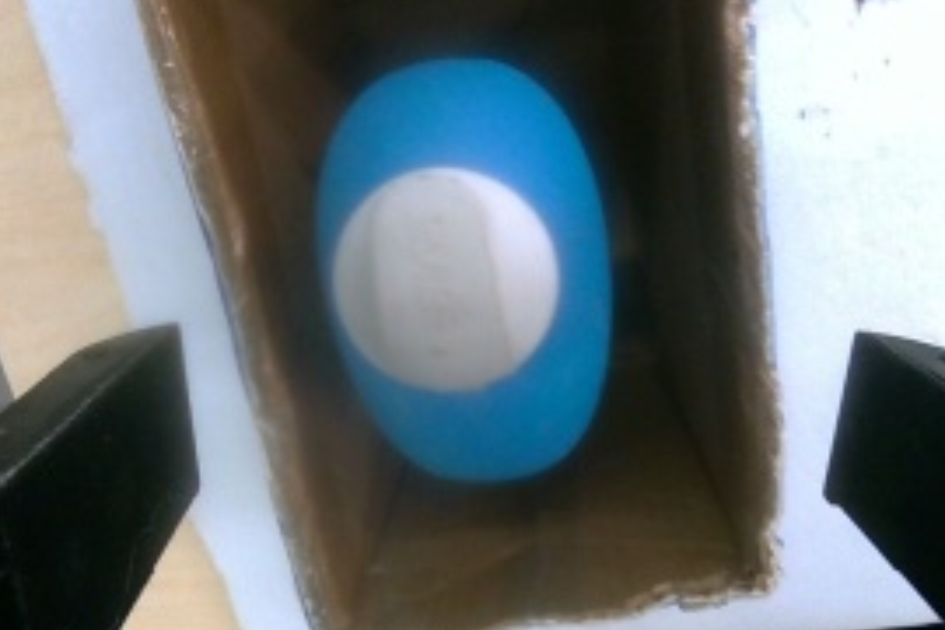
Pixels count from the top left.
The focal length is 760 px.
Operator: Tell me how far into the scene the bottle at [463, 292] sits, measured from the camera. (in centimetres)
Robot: 10.4 centimetres
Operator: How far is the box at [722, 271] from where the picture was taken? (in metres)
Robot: 0.139 metres
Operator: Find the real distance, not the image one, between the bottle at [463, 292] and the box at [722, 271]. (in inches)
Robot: 2.4 inches
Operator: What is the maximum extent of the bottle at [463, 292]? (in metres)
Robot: 0.078 metres
